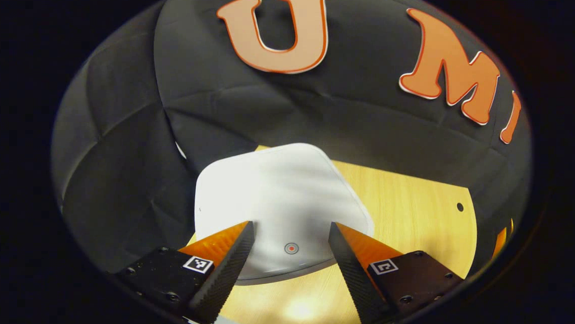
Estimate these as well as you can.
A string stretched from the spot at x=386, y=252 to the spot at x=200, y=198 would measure 21.6 cm.
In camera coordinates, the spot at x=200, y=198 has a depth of 19.0 cm.
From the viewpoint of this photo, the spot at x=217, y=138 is 65.1 cm away.
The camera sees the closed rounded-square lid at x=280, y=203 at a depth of 19.4 cm.
